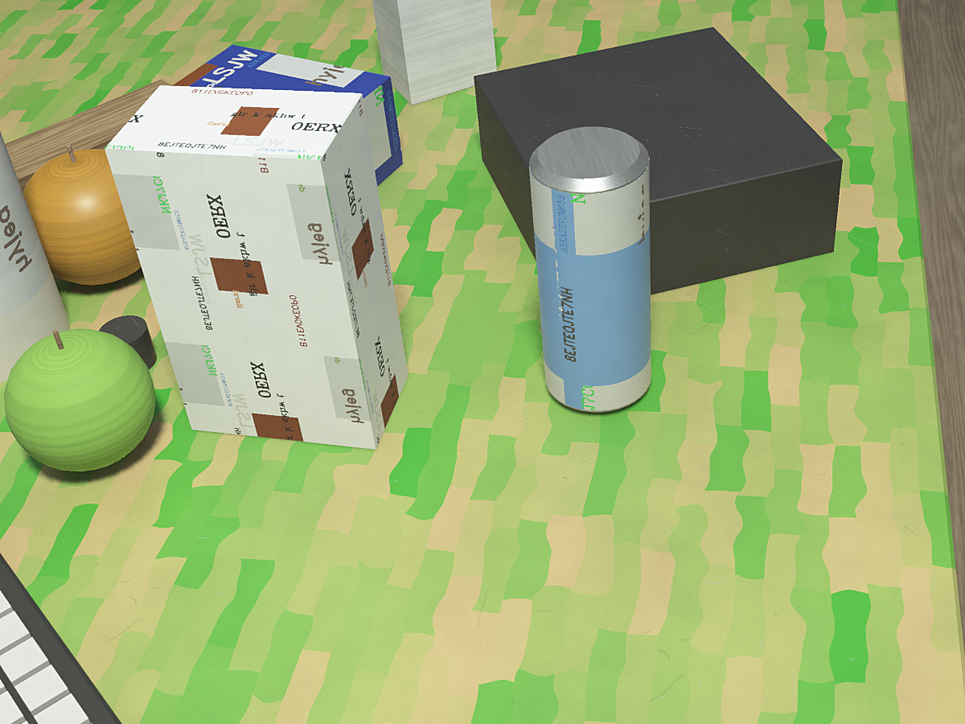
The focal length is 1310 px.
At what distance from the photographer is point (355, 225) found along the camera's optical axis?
581 millimetres

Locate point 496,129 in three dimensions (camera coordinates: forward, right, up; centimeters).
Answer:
(77.0, 0.8, 13.7)

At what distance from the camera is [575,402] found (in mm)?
638

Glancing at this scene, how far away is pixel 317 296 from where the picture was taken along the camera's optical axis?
582 millimetres

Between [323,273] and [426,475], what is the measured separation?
0.369 feet

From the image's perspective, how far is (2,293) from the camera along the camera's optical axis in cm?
67.7

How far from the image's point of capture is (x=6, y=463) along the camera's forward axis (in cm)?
65.3

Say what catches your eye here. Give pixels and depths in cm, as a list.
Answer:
- box (265, 260): 57.5 cm

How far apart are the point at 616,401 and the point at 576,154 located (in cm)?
12.7

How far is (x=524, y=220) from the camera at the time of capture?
75.1 centimetres

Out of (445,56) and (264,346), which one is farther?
(445,56)

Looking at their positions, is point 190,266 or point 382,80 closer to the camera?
point 190,266

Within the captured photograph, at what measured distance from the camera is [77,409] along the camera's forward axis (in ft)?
1.98

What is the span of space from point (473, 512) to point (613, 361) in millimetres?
98

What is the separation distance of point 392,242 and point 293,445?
177 mm

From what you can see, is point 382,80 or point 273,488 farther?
point 382,80

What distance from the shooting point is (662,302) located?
2.322ft

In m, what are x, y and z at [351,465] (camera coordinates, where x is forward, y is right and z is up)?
(0.630, -0.063, -0.050)
